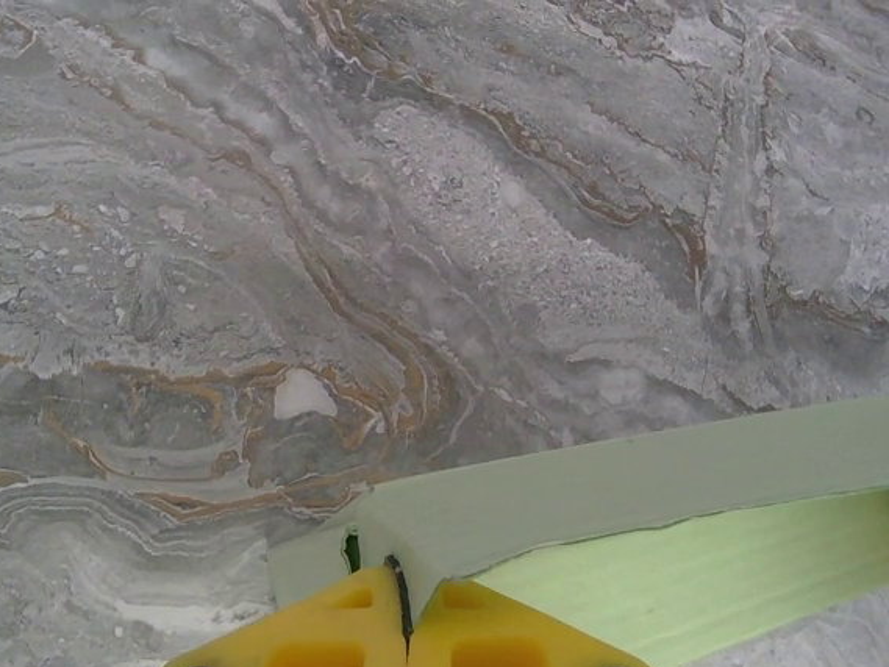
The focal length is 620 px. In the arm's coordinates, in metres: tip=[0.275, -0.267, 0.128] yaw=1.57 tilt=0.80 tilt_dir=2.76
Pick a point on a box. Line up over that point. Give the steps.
Box: at (625, 500)
Where the gripper would land: (281, 579)
Gap right in the picture ~ 0.035 m
Gap up in the picture ~ 0.016 m
Picture right, in the arm's axes = (cos(yaw), sin(yaw)) = (cos(1.57), sin(1.57)) = (0.001, 1.000)
Picture up, in the arm's axes = (-sin(yaw), cos(yaw)) = (-1.000, 0.001)
Move = gap right * picture right + gap up * picture up = 0.035 * (0.001, 1.000) + 0.016 * (-1.000, 0.001) = (-0.016, 0.035) m
Goal = tip + move = (0.275, -0.267) + (-0.016, 0.035) = (0.259, -0.232) m
Length of the move = sqrt((-0.016)**2 + 0.035**2) = 0.038 m
Already lined up (within 0.02 m)? 0.038 >= 0.02, so no
